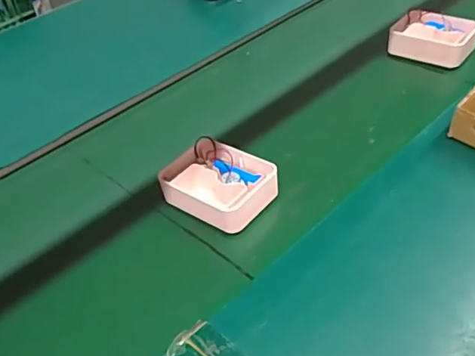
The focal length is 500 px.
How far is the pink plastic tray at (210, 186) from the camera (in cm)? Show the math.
Edges: (172, 161), (265, 208)
Actual size ≈ 13.2 cm
Size in pixels = √((265 − 172)² + (208 − 161)²) = 104 px
Depth = focal length × actual size ÷ size in pixels = 500 × 13.2 ÷ 104 = 63.5 cm
